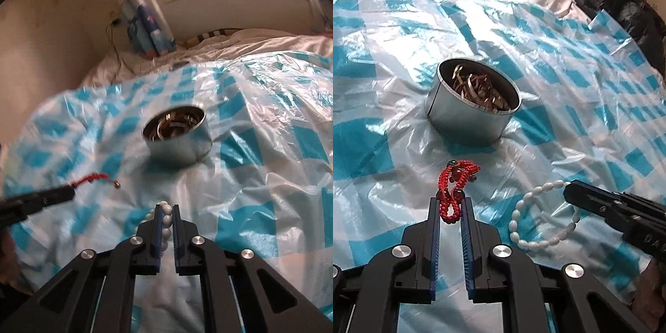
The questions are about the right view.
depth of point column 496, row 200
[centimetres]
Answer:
It's about 21.9cm away.
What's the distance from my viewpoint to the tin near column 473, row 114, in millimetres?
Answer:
It's 219mm away.
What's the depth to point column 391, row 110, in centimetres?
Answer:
Roughly 21.1cm.
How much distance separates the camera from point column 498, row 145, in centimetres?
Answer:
Its depth is about 25.9cm.
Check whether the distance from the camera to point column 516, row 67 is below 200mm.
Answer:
no
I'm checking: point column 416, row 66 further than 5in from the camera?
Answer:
yes
